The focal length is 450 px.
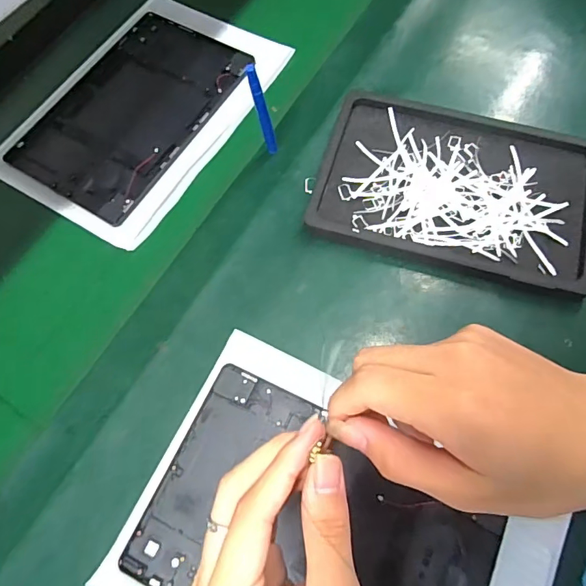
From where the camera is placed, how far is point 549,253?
14.31 inches

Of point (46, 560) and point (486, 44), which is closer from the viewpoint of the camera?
point (46, 560)

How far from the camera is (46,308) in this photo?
0.422m

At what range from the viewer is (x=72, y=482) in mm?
360

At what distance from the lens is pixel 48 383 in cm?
39.4

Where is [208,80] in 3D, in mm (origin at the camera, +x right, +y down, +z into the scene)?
(-90, -231, 481)

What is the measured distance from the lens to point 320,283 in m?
0.387

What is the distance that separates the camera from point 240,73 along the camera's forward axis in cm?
47.5

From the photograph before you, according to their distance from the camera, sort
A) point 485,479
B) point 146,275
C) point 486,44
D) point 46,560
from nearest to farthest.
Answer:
point 485,479 → point 46,560 → point 146,275 → point 486,44

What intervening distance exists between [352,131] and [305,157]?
5.1 centimetres

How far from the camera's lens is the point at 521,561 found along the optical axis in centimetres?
31.7

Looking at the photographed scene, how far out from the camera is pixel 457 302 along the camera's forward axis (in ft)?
1.221

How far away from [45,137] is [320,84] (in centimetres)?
29.4

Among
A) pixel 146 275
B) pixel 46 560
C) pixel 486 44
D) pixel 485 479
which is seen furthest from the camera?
pixel 486 44

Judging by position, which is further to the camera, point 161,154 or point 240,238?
point 161,154

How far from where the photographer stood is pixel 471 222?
377 mm

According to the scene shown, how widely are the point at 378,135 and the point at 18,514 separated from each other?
1.379ft

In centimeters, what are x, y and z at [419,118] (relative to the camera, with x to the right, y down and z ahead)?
(12.4, -17.1, 41.7)

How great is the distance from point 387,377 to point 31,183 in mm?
423

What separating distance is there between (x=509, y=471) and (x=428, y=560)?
6.63 inches

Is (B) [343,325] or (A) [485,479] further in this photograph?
(B) [343,325]

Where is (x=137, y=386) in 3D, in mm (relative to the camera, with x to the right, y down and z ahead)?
(-121, 72, 374)

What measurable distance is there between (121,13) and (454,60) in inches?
15.79
